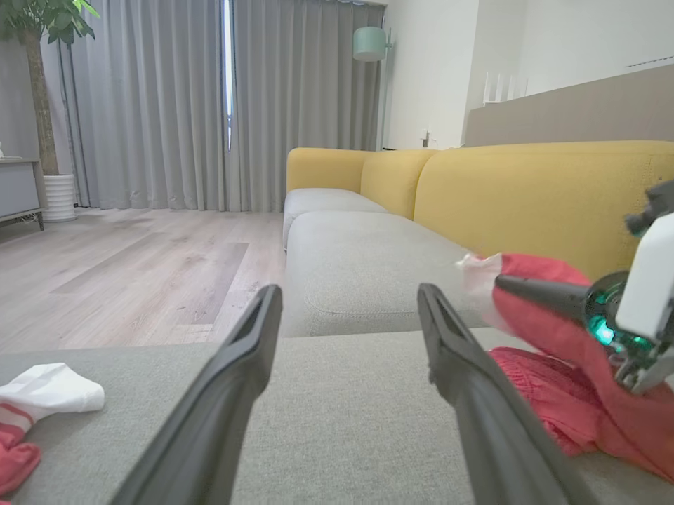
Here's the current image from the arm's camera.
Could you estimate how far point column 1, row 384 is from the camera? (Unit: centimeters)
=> 31.9 cm
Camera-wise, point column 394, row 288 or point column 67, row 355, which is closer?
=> point column 67, row 355
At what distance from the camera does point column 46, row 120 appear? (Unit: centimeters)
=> 260.0 cm
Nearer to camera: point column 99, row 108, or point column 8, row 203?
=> point column 8, row 203
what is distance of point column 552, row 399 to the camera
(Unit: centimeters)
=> 25.5 cm
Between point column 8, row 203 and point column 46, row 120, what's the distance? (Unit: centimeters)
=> 87.7 cm
